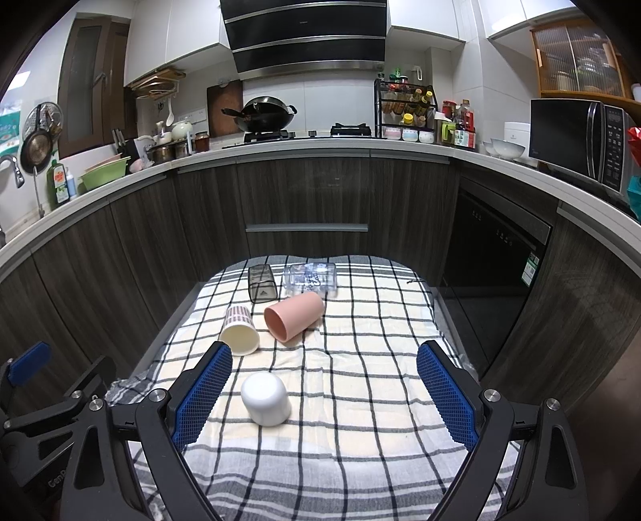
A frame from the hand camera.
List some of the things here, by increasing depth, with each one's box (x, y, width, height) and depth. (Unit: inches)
white cup: [241, 371, 50, 56], 11.5 in
white cup: [218, 305, 41, 51], 16.3 in
pink cup: [264, 292, 61, 51], 16.9 in
clear plastic bottle: [283, 263, 54, 34], 22.0 in
white bowl: [491, 138, 34, 22], 25.6 in
clear plastic bottle: [455, 99, 15, 31], 33.8 in
black wok: [221, 97, 76, 36], 39.6 in
black spice rack: [374, 79, 64, 59], 41.5 in
white bowl: [419, 131, 16, 13], 42.8 in
white bowl: [402, 129, 16, 13], 43.4 in
white bowl: [385, 127, 16, 13], 43.8 in
wooden cutting board: [207, 80, 37, 58], 48.9 in

